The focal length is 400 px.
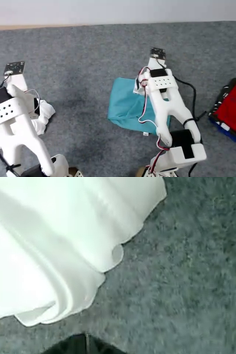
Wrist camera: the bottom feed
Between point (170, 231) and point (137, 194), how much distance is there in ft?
0.142

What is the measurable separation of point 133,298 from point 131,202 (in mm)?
64

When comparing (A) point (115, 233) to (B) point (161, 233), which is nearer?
(A) point (115, 233)

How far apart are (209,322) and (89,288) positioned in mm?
80

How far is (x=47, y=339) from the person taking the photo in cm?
23.0

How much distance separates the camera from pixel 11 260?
174 mm

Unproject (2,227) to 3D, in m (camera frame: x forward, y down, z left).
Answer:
(0.170, -0.016, 0.050)

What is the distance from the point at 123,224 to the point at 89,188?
22 millimetres

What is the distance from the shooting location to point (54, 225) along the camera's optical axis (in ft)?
0.577

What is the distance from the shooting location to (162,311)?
0.737 feet

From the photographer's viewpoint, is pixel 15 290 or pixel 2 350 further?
pixel 2 350

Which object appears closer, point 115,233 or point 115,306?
point 115,233

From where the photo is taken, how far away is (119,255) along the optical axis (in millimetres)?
188

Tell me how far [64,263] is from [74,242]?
11mm

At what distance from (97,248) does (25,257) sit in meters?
0.032

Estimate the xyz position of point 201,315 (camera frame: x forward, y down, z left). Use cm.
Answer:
(22.6, 2.9, -4.7)

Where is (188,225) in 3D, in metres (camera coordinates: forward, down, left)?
(0.214, -0.022, -0.038)

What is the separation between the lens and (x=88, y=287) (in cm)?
18.6

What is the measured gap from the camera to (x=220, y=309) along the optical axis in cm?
22.5

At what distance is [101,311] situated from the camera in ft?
0.736

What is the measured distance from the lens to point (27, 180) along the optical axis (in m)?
0.173
